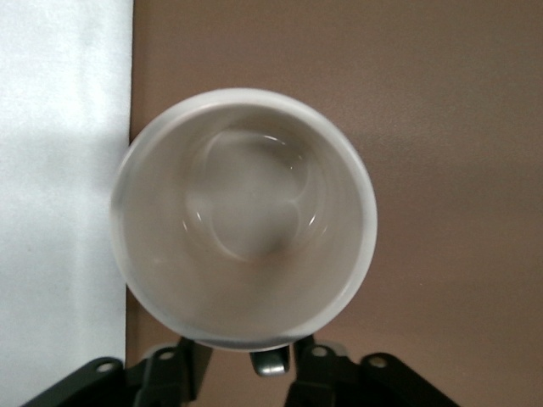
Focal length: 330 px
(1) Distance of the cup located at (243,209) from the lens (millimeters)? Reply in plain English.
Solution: The cup located at (243,209) has a depth from the camera of 200 mm.
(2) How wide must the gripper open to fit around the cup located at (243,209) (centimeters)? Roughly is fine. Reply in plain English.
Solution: A gripper closing on the cup located at (243,209) needs an opening of about 11 cm.
